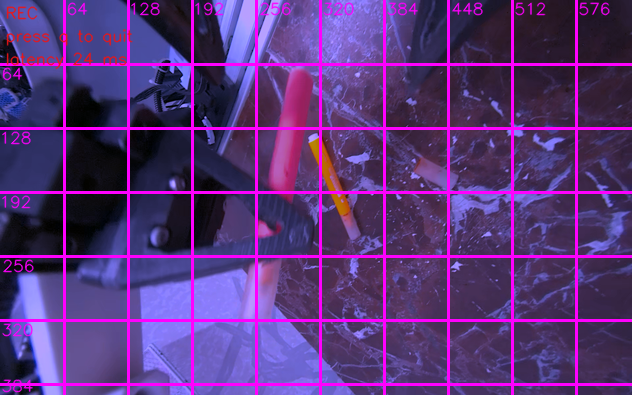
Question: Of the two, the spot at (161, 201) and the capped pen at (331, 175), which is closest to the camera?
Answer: Going with the spot at (161, 201).

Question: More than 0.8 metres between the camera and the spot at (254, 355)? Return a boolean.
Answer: false

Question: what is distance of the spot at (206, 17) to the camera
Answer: Depth: 0.080 metres.

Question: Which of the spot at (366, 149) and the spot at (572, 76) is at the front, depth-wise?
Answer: The spot at (572, 76) is nearer.

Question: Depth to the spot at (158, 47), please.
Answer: The depth is 0.321 metres.

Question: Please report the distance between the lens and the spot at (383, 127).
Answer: Estimated at 0.221 metres.

